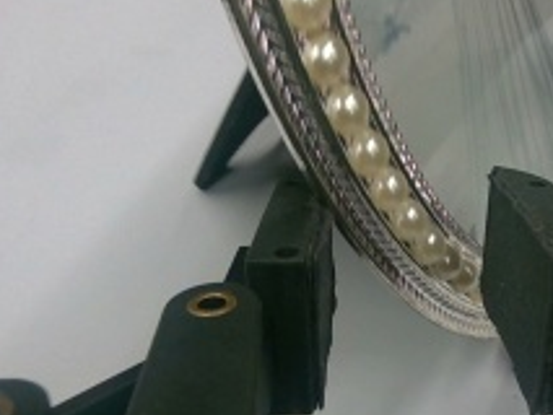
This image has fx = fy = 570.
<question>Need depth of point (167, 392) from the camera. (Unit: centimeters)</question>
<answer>approximately 6.2 centimeters</answer>
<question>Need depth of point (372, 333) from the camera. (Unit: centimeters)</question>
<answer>approximately 15.6 centimeters</answer>
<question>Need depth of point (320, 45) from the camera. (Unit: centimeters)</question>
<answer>approximately 8.3 centimeters</answer>
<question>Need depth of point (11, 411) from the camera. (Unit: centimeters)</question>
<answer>approximately 6.2 centimeters</answer>
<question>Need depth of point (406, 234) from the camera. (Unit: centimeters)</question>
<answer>approximately 9.3 centimeters</answer>
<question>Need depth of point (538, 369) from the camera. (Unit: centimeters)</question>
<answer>approximately 7.6 centimeters</answer>
